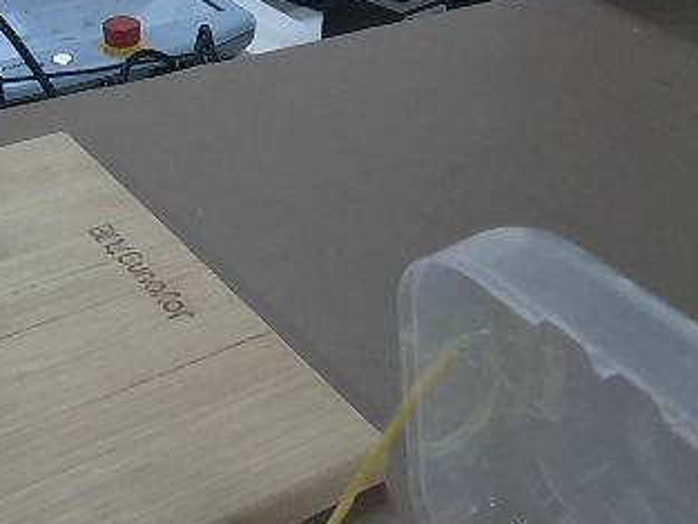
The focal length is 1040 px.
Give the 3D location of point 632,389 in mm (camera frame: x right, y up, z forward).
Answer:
(51, -23, 194)

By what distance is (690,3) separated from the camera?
28.42 inches

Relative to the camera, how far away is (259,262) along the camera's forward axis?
42.7cm

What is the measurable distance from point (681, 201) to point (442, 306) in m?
0.318

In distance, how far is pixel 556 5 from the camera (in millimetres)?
703

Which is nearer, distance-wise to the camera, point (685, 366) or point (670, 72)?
point (685, 366)

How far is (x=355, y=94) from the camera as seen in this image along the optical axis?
0.568 metres

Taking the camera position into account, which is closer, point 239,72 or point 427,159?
point 427,159

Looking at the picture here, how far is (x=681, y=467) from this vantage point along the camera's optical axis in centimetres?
20.7

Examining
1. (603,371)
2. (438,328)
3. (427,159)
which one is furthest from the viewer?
(427,159)

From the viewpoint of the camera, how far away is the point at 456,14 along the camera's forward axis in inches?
26.68

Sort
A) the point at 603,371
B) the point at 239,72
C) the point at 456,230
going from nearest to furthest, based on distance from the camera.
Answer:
the point at 603,371
the point at 456,230
the point at 239,72

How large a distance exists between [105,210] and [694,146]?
30.1cm

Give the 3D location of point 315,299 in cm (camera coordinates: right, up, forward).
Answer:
(-1.3, -1.5, 41.0)

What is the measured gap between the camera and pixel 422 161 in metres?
0.510

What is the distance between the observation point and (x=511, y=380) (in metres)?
0.214

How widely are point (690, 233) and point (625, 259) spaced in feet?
0.139

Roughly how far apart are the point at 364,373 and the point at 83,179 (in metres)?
0.159

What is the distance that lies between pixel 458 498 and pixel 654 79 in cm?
42.4

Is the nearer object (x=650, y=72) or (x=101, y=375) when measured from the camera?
(x=101, y=375)

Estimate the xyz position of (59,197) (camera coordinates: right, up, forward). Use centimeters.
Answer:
(-12.3, 2.7, 43.1)

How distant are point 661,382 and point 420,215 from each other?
0.307 m

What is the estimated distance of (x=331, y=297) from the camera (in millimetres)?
412
